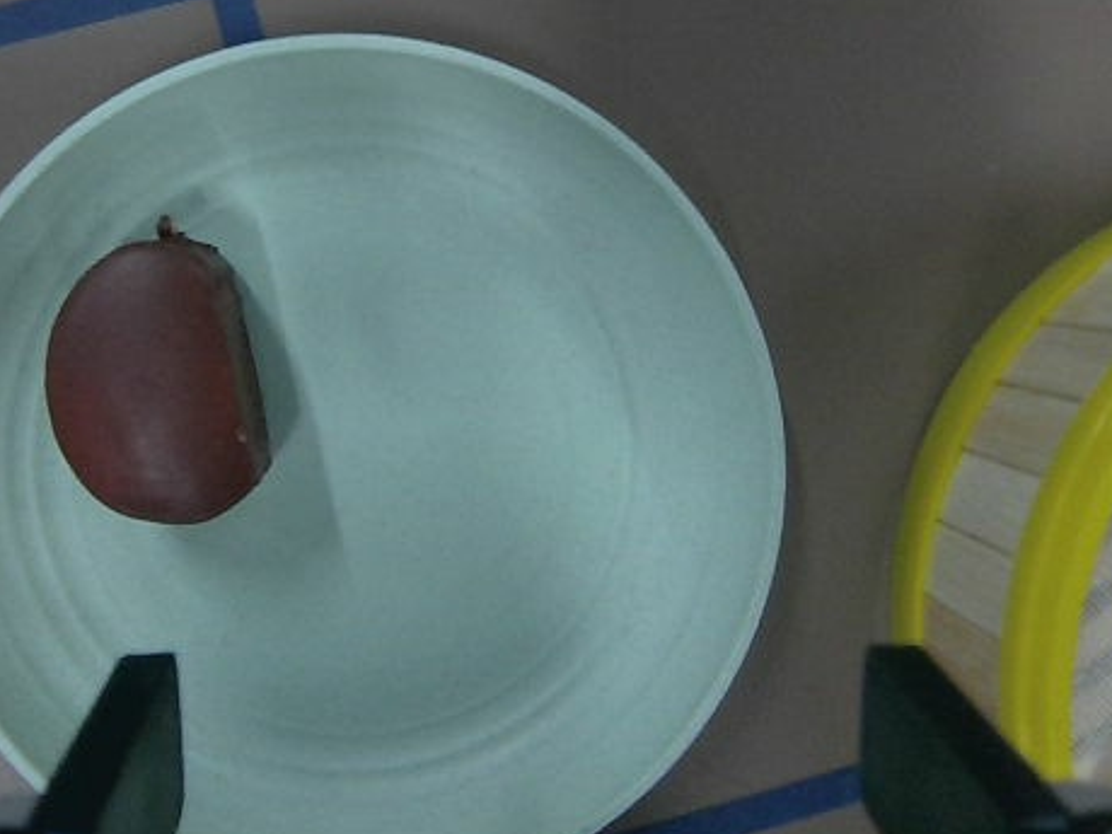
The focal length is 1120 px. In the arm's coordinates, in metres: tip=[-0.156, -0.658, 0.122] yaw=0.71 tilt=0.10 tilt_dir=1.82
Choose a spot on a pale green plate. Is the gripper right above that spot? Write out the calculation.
Pale green plate: at (566, 417)
Where the gripper would land: (456, 501)
Error right in the image ≈ 0.027 m
Error up in the image ≈ 0.020 m
Image right, in the arm's axes = (cos(yaw), sin(yaw)) = (cos(0.71), sin(0.71)) = (0.758, 0.652)
Image up, in the arm's axes = (-sin(yaw), cos(yaw)) = (-0.652, 0.758)
Move = error right × image right + error up × image up = 0.027 × (0.758, 0.652) + 0.020 × (-0.652, 0.758) = (0.007, 0.033) m
Goal = tip + move = (-0.156, -0.658) + (0.007, 0.033) = (-0.149, -0.625) m
Distance to move = √(0.007² + 0.033²) = 0.034 m
Lined up (within 0.02 m)? 0.034 ≥ 0.02, so no
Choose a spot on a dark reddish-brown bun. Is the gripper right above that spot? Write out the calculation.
Dark reddish-brown bun: at (155, 409)
Where the gripper would land: (456, 501)
Error right in the image ≈ -0.066 m
Error up in the image ≈ 0.029 m
Image right, in the arm's axes = (cos(yaw), sin(yaw)) = (cos(0.71), sin(0.71)) = (0.758, 0.652)
Image up, in the arm's axes = (-sin(yaw), cos(yaw)) = (-0.652, 0.758)
Move = error right × image right + error up × image up = -0.066 × (0.758, 0.652) + 0.029 × (-0.652, 0.758) = (-0.069, -0.021) m
Goal = tip + move = (-0.156, -0.658) + (-0.069, -0.021) = (-0.225, -0.679) m
Distance to move = √((-0.069)² + (-0.021)²) = 0.072 m
Lined up (within 0.02 m)? 0.072 ≥ 0.02, so no
